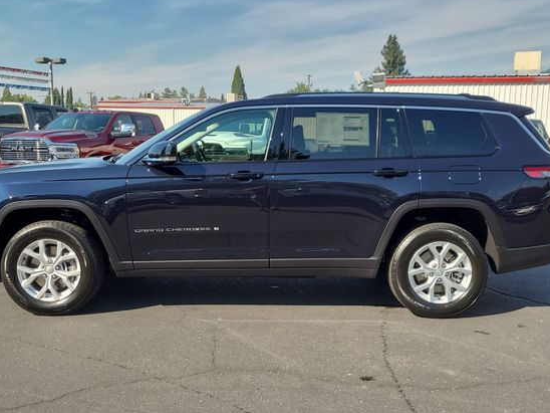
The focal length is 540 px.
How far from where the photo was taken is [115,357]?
12.5 feet

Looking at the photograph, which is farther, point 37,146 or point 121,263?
point 37,146

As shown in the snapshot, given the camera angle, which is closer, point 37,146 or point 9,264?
point 9,264

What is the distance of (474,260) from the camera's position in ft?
14.9

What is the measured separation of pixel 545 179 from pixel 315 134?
198 centimetres

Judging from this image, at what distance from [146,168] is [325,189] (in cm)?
150

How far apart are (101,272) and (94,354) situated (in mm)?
918

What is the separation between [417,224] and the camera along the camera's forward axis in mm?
4733

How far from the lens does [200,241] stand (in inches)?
178

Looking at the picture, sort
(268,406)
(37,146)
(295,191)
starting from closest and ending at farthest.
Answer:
(268,406), (295,191), (37,146)

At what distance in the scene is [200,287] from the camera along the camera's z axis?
547 centimetres

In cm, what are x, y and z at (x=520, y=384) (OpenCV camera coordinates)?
(157, 114, 346)

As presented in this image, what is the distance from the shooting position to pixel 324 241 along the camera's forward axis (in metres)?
4.54

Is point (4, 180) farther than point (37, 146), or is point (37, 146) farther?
point (37, 146)

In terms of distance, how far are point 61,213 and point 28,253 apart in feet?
1.41

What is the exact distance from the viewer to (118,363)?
12.2 feet

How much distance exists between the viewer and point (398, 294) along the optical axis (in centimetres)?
461

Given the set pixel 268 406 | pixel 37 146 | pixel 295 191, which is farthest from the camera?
pixel 37 146

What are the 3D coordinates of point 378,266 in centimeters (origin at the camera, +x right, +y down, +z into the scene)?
(89, 52, 464)

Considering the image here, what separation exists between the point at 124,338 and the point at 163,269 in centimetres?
67

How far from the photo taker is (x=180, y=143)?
458 centimetres

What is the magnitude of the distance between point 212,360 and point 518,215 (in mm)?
2782

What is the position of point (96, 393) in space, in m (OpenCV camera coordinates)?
(-1.09, 1.15, 3.29)
